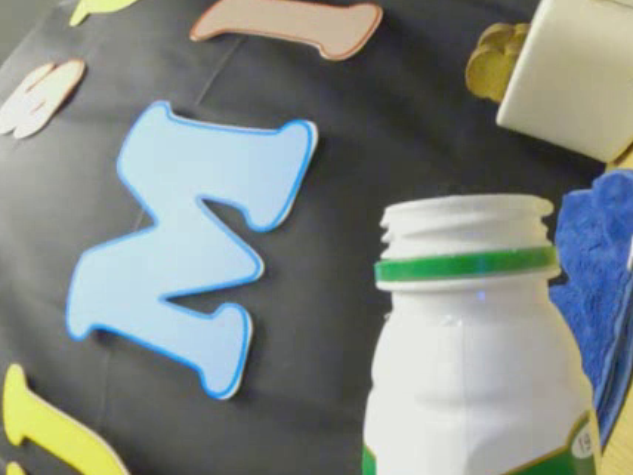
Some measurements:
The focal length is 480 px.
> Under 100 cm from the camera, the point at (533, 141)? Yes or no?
yes
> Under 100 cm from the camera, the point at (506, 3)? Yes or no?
yes
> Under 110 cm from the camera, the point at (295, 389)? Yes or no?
yes
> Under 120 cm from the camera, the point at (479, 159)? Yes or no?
yes
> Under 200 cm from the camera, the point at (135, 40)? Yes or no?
yes
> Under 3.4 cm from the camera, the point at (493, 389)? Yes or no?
no
